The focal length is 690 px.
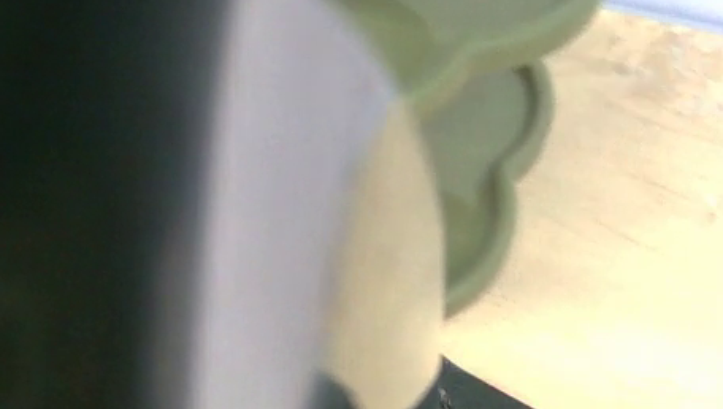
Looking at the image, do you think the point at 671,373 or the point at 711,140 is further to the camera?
the point at 711,140

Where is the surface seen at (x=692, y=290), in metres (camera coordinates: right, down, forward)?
(0.173, 0.047, 0.390)

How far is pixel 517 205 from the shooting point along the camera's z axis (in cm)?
41.7

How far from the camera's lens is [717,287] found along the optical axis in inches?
15.43

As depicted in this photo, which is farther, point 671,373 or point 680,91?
point 680,91

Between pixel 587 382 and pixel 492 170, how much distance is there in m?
0.13

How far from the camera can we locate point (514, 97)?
46.1 cm

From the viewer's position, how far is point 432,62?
28.8 cm

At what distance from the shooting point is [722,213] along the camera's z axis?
421 mm

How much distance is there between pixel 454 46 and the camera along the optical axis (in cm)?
29.2

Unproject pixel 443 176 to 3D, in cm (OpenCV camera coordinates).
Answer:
(4.6, -1.6, 42.0)

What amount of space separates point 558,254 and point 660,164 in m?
0.09

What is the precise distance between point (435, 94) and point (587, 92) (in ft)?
0.74

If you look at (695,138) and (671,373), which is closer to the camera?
(671,373)

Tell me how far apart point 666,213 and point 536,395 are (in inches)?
5.56

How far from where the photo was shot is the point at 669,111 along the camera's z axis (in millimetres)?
465

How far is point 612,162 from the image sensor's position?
0.44 m

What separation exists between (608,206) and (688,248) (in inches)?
1.84

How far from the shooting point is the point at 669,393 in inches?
13.99

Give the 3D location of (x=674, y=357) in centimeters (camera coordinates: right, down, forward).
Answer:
(15.6, 7.8, 36.7)

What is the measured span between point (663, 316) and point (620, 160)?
10.3 centimetres
